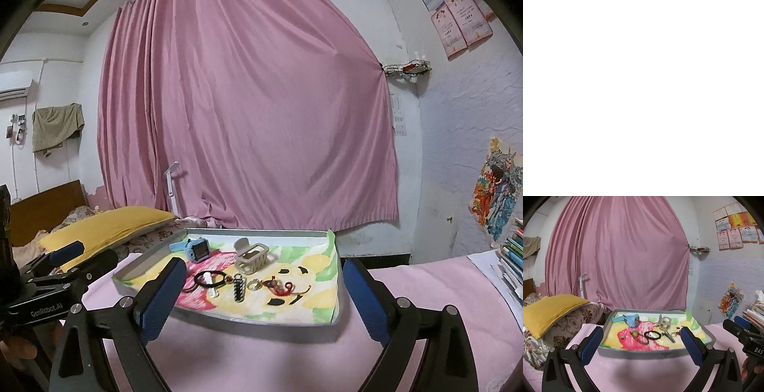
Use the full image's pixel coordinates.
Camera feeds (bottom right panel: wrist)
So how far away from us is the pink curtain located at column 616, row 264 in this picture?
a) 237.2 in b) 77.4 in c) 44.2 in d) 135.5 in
c) 44.2 in
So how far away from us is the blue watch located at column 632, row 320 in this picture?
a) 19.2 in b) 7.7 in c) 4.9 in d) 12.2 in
d) 12.2 in
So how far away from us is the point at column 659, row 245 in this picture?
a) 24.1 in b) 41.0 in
b) 41.0 in
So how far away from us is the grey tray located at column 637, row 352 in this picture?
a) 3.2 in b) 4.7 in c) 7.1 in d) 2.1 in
c) 7.1 in
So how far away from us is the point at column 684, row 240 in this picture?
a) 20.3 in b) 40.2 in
b) 40.2 in
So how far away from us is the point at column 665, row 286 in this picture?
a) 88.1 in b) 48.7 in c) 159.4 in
b) 48.7 in
